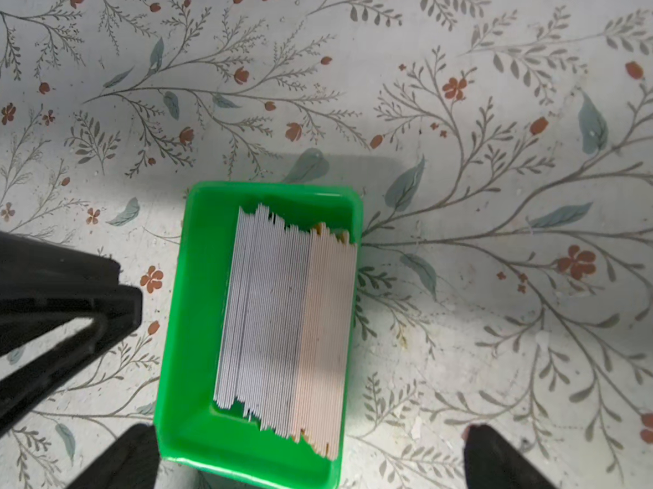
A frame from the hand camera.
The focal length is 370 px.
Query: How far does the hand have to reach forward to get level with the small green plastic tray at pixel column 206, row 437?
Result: About 0.07 m.
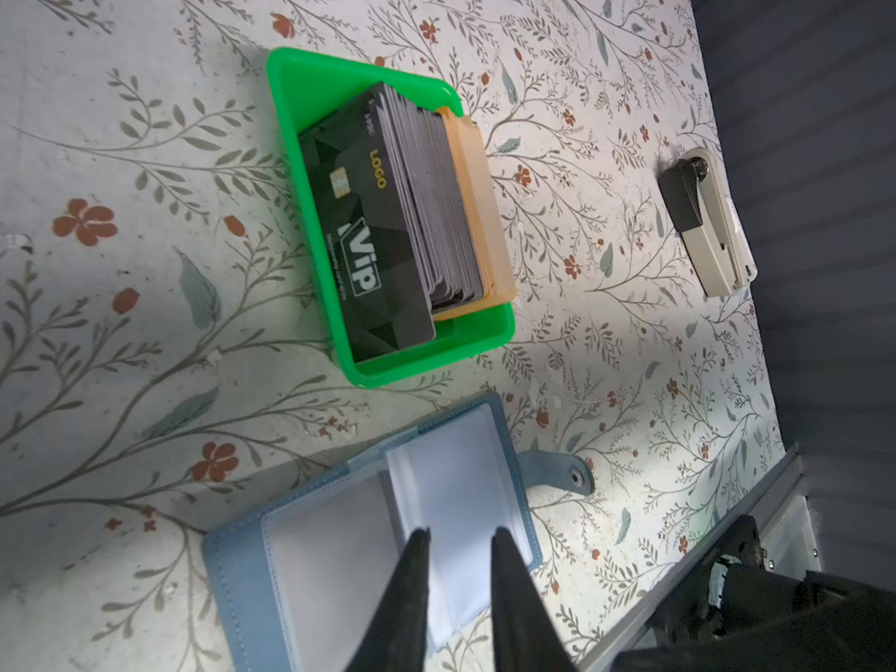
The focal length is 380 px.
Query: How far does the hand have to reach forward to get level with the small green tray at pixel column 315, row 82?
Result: About 0.13 m.
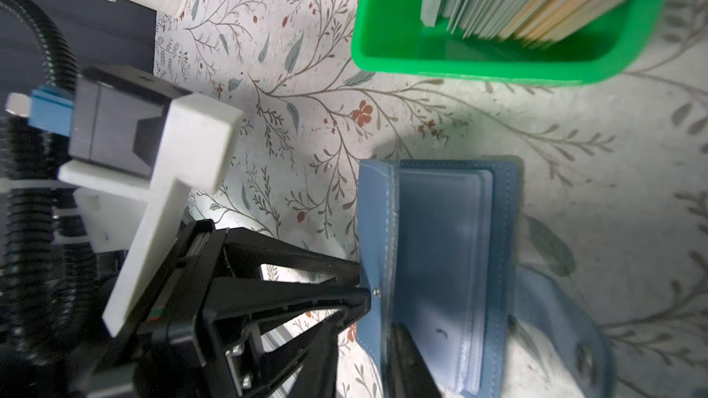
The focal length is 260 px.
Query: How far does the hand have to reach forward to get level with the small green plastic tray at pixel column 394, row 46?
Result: About 0.08 m.
